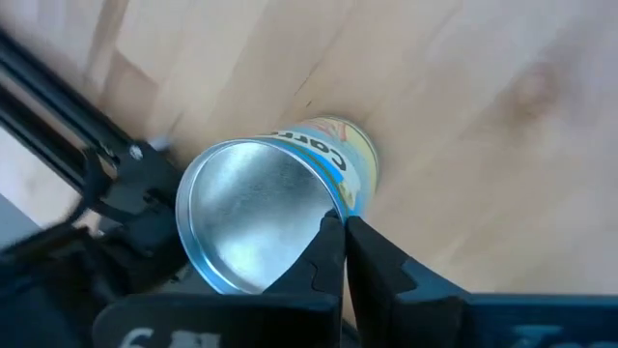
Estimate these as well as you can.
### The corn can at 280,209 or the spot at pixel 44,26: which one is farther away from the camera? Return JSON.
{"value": "spot at pixel 44,26"}

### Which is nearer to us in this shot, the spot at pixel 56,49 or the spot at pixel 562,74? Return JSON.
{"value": "spot at pixel 562,74"}

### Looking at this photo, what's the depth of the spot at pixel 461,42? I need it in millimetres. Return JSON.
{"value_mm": 174}

